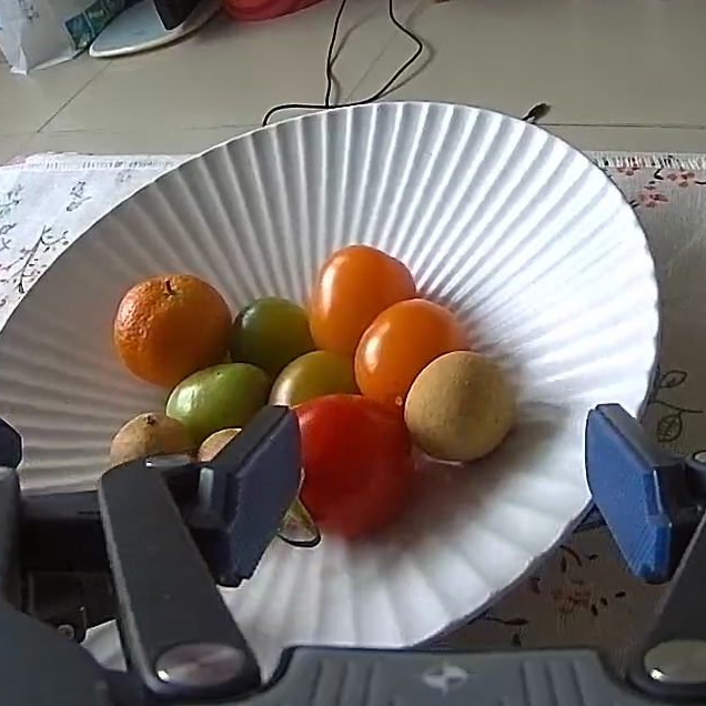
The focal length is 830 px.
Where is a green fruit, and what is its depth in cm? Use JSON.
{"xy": [272, 335], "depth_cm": 23.9}
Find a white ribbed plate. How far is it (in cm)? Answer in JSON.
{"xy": [501, 220], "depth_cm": 25.2}
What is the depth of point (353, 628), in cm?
15.5
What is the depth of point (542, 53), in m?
1.033
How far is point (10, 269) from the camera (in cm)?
35.6
